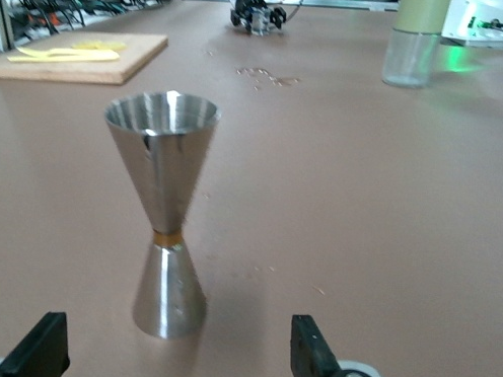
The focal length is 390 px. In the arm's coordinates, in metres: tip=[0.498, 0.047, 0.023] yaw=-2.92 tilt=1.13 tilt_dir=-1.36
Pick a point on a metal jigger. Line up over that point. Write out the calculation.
Metal jigger: at (153, 153)
Going straight down, the gripper lands at: (183, 373)
Gap right in the image ≈ -0.009 m
Gap up in the image ≈ 0.019 m
Image right, in the arm's axes = (cos(yaw), sin(yaw)) = (cos(-2.92), sin(-2.92)) = (-0.976, -0.220)
Image up, in the arm's axes = (-sin(yaw), cos(yaw)) = (0.220, -0.976)
Move = gap right * image right + gap up * image up = -0.009 * (-0.976, -0.220) + 0.019 * (0.220, -0.976) = (0.013, -0.017) m
Goal = tip + move = (0.498, 0.047) + (0.013, -0.017) = (0.511, 0.030) m
Length of the move = sqrt(0.013^2 + (-0.017)^2) = 0.021 m
Lined up already (within 0.02 m)? 0.021 >= 0.02, so no
